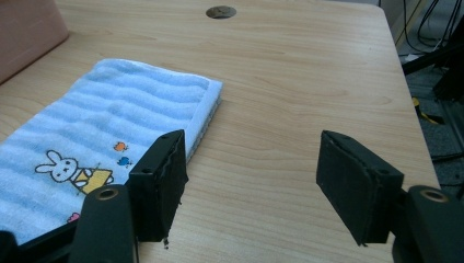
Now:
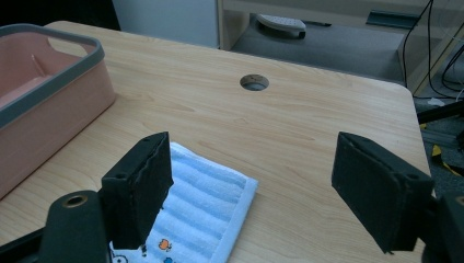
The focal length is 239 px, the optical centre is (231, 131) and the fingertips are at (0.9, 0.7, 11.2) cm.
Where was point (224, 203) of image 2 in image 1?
[186, 105]
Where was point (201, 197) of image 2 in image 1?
[162, 104]
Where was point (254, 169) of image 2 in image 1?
[219, 78]
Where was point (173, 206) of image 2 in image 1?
[130, 112]
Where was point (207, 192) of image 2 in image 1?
[168, 99]
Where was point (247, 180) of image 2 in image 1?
[211, 82]
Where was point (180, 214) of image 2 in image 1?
[137, 119]
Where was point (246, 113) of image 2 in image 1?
[212, 37]
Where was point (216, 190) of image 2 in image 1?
[177, 95]
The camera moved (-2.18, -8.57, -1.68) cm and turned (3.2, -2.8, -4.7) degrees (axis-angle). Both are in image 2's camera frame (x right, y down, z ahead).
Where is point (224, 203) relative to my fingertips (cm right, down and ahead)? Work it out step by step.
In image 1: (186, 105)
Lens distortion: small
Corrected for the turn = (186, 105) rotated by (-3.2, 2.8, 4.7) degrees = (200, 116)
Shift in y = 116 - 203 = -87 px
Pixels from centre = 116 - 131 = -15 px
Depth = (focal length × move down - pixels from centre × move ahead) / shift = (239 × (-8.57) - (-15) × (-1.68)) / (-87) = (-2048.23 - 25.2) / (-87) = -2073.43 / (-87) = 23.8 cm
Right of the camera = (x - centre x) × depth / focal length = (224 - 231) × 23.8 / 239 = -0.7 cm
Down from the camera = (y - centre y) × depth / focal length = (203 - 131) × 23.8 / 239 = 7.2 cm
Offset = (right, down, depth) - fingertips = (-0.7, 7.2, 23.8) - (0.9, 0.7, 11.2) = (-1.6, 6.5, 12.6) cm
If I closed now, would that point be between the fingertips? no
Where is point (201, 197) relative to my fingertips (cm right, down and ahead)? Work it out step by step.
In image 1: (162, 104)
Lens distortion: small
Corrected for the turn = (162, 104) rotated by (-3.2, 2.8, 4.7) degrees = (177, 113)
Shift in y = 113 - 197 = -84 px
Pixels from centre = 113 - 131 = -18 px
Depth = (focal length × move down - pixels from centre × move ahead) / shift = (239 × (-8.57) - (-18) × (-1.68)) / (-84) = (-2048.23 - 30.24) / (-84) = -2078.47 / (-84) = 24.7 cm
Right of the camera = (x - centre x) × depth / focal length = (201 - 231) × 24.7 / 239 = -3.1 cm
Down from the camera = (y - centre y) × depth / focal length = (197 - 131) × 24.7 / 239 = 6.8 cm
Offset = (right, down, depth) - fingertips = (-3.1, 6.8, 24.7) - (0.9, 0.7, 11.2) = (-4.0, 6.1, 13.5) cm
If I closed now, would that point be between the fingertips? no
